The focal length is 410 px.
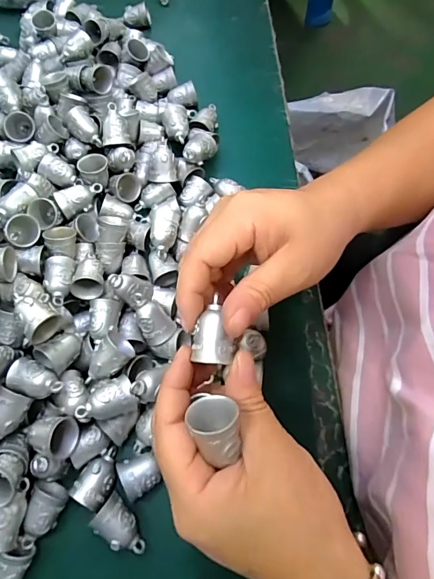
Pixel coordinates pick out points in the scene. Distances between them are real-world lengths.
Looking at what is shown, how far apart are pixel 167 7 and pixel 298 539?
50.3 cm

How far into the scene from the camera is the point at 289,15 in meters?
1.292

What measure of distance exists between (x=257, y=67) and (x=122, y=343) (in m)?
0.314

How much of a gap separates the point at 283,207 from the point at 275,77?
9.88 inches

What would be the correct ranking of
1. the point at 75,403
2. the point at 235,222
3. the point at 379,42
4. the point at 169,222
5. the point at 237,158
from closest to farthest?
the point at 235,222 < the point at 75,403 < the point at 169,222 < the point at 237,158 < the point at 379,42

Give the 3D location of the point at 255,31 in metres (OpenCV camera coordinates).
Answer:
(0.044, -0.288, 0.432)

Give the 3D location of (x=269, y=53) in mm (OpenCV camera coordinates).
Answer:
(56, -252, 419)

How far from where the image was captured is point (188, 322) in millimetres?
231

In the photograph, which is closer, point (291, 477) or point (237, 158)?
point (291, 477)

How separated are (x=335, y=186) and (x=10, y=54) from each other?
37.4 centimetres

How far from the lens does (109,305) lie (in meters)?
0.298

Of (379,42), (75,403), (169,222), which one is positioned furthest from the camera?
(379,42)

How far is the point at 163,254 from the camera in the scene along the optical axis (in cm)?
32.2

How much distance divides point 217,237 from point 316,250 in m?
0.056

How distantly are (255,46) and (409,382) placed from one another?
0.363m

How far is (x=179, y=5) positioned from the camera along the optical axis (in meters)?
0.439

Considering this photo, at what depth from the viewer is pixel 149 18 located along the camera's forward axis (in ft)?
1.384

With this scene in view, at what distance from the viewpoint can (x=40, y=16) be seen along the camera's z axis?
0.384 m

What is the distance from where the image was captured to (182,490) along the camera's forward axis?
0.654ft

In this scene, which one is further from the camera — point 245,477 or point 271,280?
point 271,280

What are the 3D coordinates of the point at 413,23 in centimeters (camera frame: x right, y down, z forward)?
(64.5, -87.8, 132.3)

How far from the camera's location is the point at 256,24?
17.10 inches

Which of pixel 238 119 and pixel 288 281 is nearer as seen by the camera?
pixel 288 281
